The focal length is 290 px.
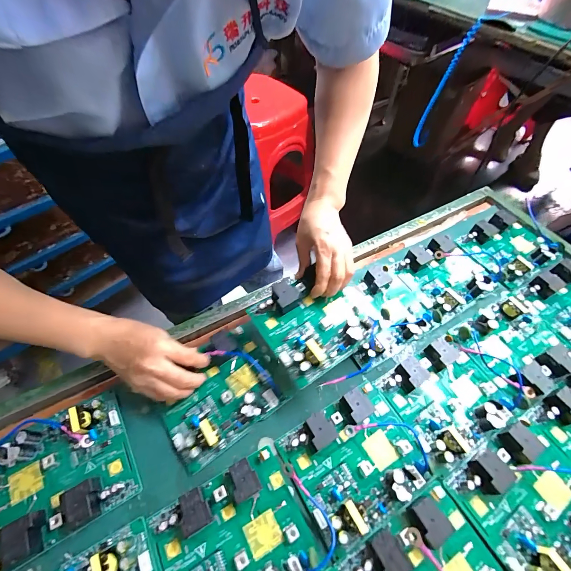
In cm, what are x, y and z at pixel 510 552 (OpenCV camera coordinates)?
(20.8, 24.7, 26.2)

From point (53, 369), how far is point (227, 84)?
3.428 ft

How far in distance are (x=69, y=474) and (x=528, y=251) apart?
68.3cm

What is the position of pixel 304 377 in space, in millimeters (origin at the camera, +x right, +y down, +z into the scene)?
(20, 99, 308)

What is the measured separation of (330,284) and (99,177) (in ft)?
0.97

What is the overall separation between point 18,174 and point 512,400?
3.612 feet

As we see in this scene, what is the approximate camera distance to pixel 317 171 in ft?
1.19

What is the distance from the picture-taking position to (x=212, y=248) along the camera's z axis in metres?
0.59

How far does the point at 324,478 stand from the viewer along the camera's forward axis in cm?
29.2

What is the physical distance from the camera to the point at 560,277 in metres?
0.43

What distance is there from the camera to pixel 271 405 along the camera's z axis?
326mm

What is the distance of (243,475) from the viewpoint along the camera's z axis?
0.28 metres

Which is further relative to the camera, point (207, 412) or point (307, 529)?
point (207, 412)

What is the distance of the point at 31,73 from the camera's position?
15.6cm

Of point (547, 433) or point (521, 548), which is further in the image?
point (547, 433)

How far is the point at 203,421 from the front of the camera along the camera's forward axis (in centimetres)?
29.9

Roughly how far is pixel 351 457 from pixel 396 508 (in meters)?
0.06

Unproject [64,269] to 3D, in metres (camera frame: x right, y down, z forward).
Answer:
(-0.624, -0.043, 0.822)

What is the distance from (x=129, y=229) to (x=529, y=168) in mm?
1717

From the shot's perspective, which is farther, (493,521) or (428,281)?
(428,281)

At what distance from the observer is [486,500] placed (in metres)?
0.29

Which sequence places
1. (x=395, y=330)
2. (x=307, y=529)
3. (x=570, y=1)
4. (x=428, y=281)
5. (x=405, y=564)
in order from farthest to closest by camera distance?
(x=570, y=1)
(x=428, y=281)
(x=395, y=330)
(x=307, y=529)
(x=405, y=564)

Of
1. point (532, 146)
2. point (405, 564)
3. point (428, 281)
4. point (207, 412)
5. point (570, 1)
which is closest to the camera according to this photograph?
point (405, 564)
